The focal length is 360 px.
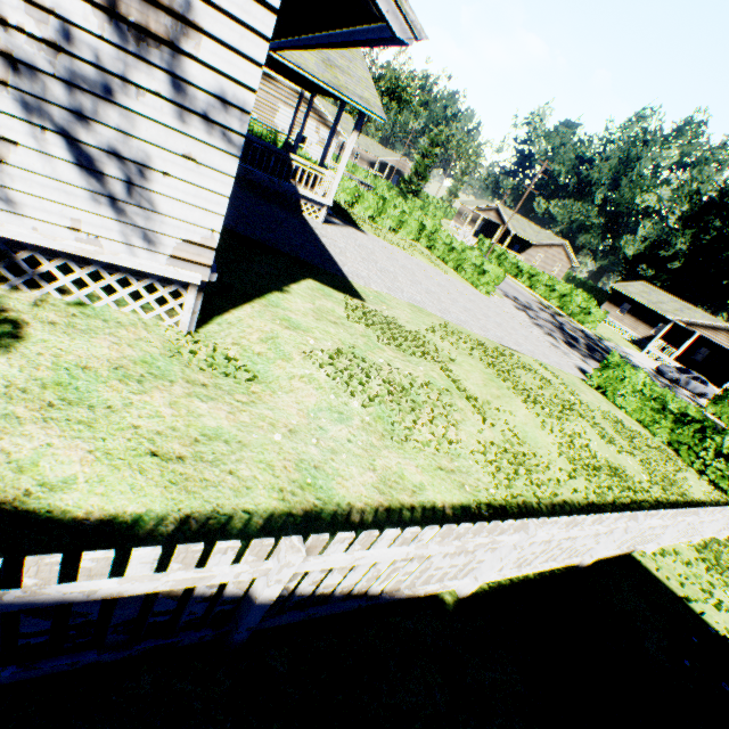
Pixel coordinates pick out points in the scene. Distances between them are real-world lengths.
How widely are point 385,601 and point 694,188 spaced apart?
77791mm

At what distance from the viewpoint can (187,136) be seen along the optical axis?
13.1 ft

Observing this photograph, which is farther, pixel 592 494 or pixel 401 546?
pixel 592 494

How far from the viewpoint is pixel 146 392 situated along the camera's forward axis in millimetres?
4090

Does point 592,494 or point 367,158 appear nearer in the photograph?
point 592,494

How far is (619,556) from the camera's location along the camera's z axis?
19.7ft

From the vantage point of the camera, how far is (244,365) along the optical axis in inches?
213

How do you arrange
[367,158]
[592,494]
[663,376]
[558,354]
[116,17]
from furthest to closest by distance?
[367,158] → [663,376] → [558,354] → [592,494] → [116,17]

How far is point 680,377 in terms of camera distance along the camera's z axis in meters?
31.5

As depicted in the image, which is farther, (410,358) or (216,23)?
(410,358)

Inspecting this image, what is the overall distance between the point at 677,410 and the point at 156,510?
64.7ft

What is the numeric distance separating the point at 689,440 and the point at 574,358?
7921 millimetres

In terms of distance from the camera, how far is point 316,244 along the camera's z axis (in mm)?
11844

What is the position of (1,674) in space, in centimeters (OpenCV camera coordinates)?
(-188, 161, 189)

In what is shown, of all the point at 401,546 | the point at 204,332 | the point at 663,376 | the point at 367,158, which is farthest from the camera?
the point at 367,158

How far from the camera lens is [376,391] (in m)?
6.09

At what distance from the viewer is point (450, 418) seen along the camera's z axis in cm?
658

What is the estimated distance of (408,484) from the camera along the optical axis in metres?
5.06

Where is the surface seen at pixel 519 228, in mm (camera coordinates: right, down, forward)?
(22541, -19734, 52844)

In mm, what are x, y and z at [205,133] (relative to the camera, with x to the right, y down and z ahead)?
(-1752, -2544, 4020)

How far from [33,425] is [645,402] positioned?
20.6 metres

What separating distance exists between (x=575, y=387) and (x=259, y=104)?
2659cm

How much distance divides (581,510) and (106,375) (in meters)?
7.77
